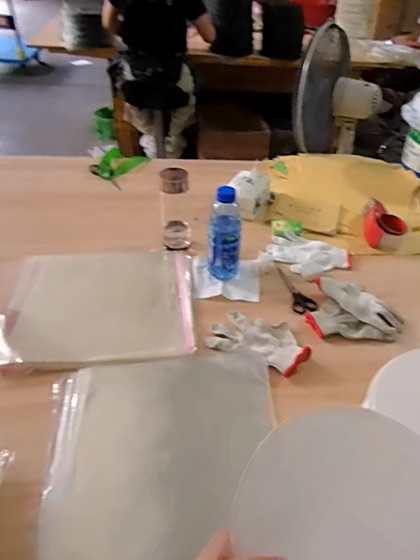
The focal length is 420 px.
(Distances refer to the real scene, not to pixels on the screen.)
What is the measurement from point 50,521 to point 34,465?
7.9cm

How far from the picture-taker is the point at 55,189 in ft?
3.854

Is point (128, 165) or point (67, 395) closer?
point (67, 395)

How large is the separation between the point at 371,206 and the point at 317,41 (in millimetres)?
576

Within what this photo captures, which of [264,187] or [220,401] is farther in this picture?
[264,187]

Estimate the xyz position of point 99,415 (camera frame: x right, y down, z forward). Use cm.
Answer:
(-16.2, 20.3, 66.5)

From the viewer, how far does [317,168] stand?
1.243 metres

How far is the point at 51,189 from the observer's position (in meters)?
1.177

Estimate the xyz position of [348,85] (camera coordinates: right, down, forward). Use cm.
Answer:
(45.2, -63.3, 129.6)

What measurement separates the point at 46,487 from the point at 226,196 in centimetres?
54.5

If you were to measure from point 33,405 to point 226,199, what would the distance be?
47.6 centimetres

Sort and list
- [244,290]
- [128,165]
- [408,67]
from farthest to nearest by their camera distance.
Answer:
[408,67]
[128,165]
[244,290]

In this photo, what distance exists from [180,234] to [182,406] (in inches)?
17.09

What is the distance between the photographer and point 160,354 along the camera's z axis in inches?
29.52

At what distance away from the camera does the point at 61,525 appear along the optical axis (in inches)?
22.15

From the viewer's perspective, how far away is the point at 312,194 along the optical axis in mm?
1150

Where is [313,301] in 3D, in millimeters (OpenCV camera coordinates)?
(218, 43, 854)

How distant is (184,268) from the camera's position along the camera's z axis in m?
0.913

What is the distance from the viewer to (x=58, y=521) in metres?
0.565

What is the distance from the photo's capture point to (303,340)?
0.769 meters

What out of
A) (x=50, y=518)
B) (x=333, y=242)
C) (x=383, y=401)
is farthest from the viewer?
(x=333, y=242)

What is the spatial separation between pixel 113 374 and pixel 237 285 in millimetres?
314
